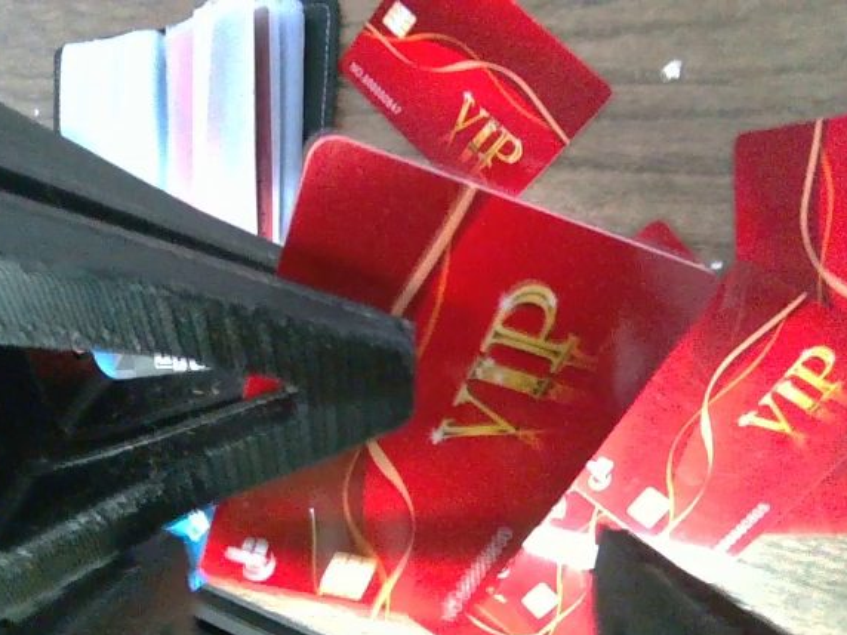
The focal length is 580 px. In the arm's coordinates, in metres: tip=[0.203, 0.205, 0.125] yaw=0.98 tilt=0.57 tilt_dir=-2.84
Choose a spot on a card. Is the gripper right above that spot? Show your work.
Card: pixel (538, 354)
Spot straight below the gripper: (408, 549)
Offset right in the picture ≈ 0.023 m
Offset up in the picture ≈ 0.035 m
Picture right, in the arm's axes = (cos(yaw), sin(yaw)) = (cos(0.98), sin(0.98)) = (0.557, 0.830)
Picture up, in the arm's axes = (-sin(yaw), cos(yaw)) = (-0.830, 0.557)
Move = offset right × picture right + offset up × picture up = 0.023 × (0.557, 0.830) + 0.035 × (-0.830, 0.557) = (-0.016, 0.039) m
Goal = tip + move = (0.203, 0.205) + (-0.016, 0.039) = (0.187, 0.244) m
Length of the move = √((-0.016)² + 0.039²) = 0.042 m
Lined up (within 0.02 m)? 0.042 ≥ 0.02, so no
